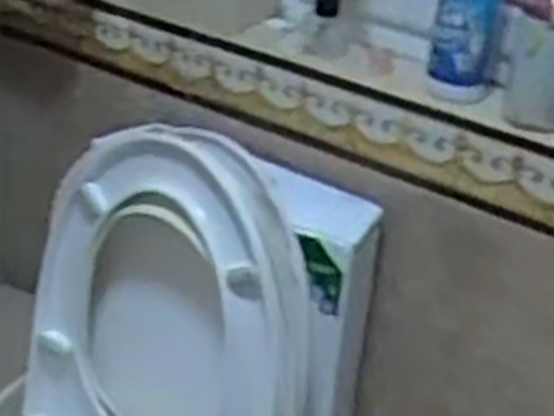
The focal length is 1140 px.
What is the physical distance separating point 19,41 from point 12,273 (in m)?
0.406

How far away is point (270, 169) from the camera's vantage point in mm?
1225

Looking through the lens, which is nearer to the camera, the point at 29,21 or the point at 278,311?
the point at 278,311

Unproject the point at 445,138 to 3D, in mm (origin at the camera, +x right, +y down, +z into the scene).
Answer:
(180, -74, 1235)

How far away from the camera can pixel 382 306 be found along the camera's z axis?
4.443 ft

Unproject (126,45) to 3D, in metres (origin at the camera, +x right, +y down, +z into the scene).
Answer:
(-0.185, -0.201, 1.391)

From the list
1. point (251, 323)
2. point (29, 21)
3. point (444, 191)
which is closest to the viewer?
point (251, 323)

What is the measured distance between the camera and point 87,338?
1.345m

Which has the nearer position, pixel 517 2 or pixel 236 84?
pixel 517 2

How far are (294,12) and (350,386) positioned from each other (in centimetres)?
45.0

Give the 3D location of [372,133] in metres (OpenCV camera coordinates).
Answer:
(0.107, -0.084, 1.297)

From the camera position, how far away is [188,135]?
120.7 cm

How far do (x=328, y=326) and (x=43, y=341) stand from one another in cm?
35.2

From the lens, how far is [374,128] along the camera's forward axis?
4.242ft

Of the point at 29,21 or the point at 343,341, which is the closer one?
the point at 343,341

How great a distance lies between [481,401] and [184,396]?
1.140 ft

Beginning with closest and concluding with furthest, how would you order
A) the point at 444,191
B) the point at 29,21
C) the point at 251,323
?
the point at 251,323, the point at 444,191, the point at 29,21

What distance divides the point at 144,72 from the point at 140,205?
0.253 metres

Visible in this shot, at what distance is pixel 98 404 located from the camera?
1345 mm

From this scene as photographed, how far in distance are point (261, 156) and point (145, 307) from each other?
218mm

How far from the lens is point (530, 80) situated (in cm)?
118.8

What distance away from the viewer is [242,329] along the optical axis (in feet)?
3.808

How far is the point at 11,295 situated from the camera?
1669 millimetres
